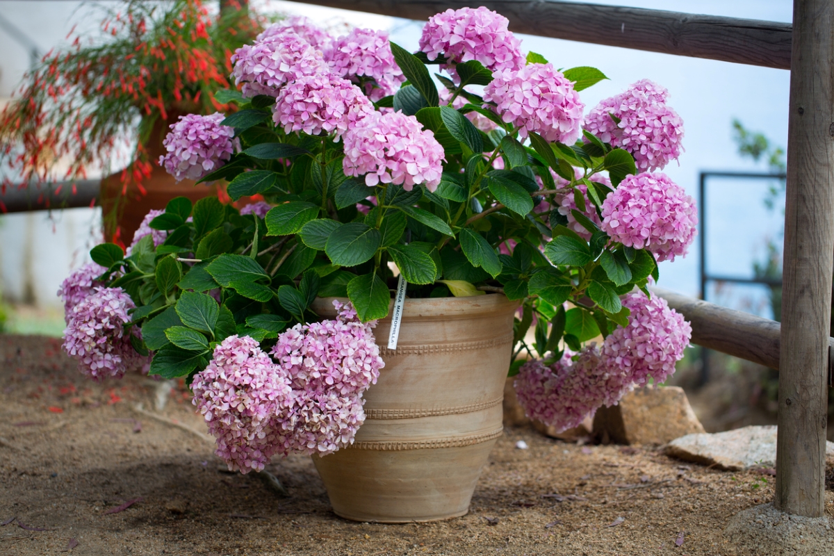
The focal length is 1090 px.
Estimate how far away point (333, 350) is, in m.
1.58
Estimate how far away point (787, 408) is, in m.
1.67
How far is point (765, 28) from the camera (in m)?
1.79
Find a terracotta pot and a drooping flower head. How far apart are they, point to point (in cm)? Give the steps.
Terracotta pot: at (426, 413), depth: about 171.0 cm
Drooping flower head: at (242, 404), depth: about 151.8 cm
Offset across the image: about 26.1 cm
Depth offset = 171.0 - 151.8 = 19.2 cm
Straight-line distance = sqrt(offset across the image^2 + depth offset^2) = sqrt(26.1^2 + 19.2^2) = 32.4 cm
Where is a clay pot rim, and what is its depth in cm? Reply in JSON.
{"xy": [435, 306], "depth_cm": 167.2}
